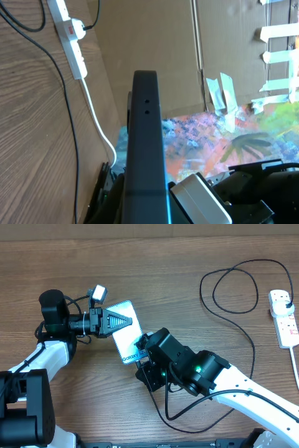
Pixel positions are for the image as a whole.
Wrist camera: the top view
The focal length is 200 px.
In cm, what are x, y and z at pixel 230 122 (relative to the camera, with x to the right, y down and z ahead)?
(43.4, 5.8, 109.4)

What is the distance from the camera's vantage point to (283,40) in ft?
3.038

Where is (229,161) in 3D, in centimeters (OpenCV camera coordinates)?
(46.3, 28.9, 119.3)

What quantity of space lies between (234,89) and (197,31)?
336mm

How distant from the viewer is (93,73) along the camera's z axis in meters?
0.740

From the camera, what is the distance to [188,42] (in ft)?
3.020

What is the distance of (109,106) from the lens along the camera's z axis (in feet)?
2.877

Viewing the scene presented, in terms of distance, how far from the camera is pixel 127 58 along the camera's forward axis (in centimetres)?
93.2

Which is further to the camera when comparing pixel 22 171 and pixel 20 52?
pixel 20 52

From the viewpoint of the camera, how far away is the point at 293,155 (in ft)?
3.866

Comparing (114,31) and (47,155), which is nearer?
(47,155)

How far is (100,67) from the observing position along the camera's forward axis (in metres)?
0.858

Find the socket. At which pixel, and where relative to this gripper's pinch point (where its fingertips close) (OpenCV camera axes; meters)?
[73,43], offset (-0.197, -0.215, 0.430)

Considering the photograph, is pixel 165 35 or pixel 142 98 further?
pixel 165 35

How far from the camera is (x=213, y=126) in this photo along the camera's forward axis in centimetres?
109.8

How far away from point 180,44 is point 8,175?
0.832m

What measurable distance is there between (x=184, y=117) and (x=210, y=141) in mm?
215

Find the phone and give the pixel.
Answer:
(144, 137)

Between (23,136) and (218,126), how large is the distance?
3.192 feet
